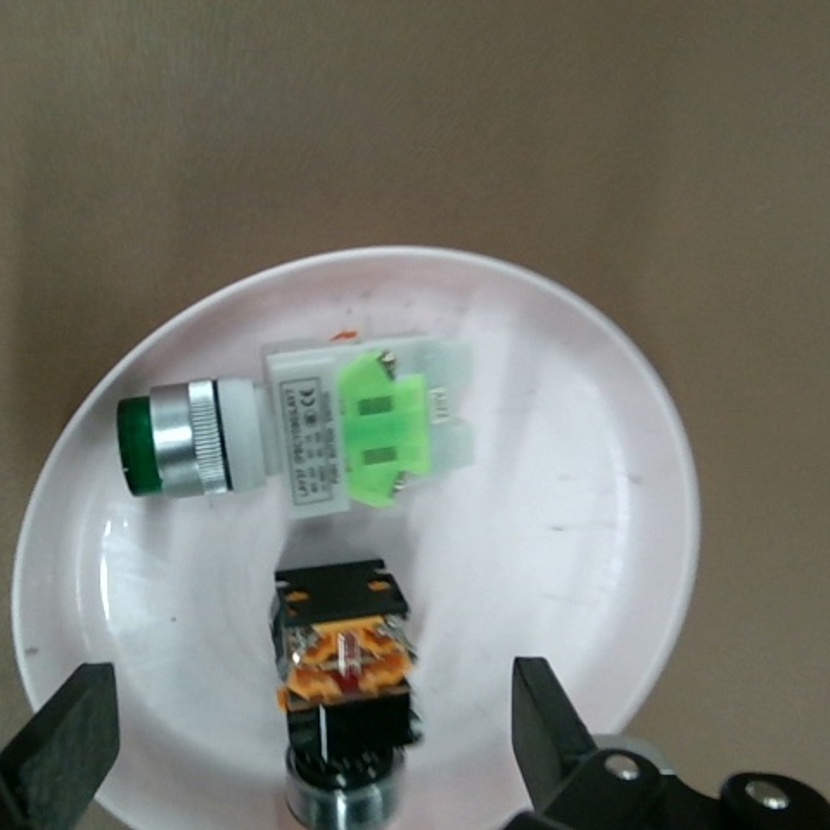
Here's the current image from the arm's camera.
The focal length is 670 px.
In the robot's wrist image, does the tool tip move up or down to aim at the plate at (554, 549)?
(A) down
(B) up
B
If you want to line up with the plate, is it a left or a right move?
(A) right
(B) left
A
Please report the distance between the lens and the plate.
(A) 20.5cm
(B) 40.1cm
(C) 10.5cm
A
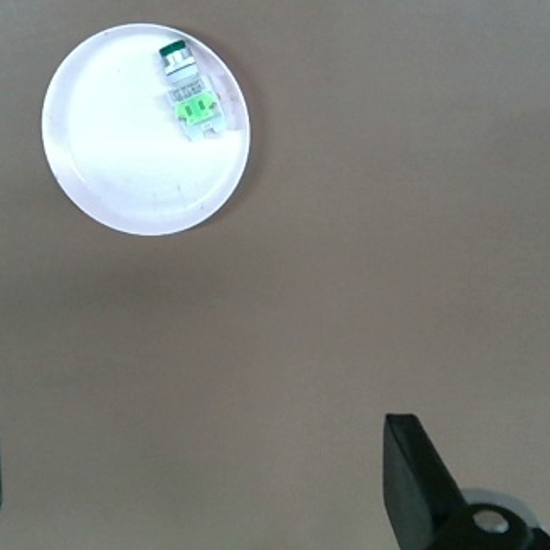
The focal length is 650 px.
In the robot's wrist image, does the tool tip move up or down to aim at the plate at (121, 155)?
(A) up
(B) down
A
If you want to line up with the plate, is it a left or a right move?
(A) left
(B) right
A
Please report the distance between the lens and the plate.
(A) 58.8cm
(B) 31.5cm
A
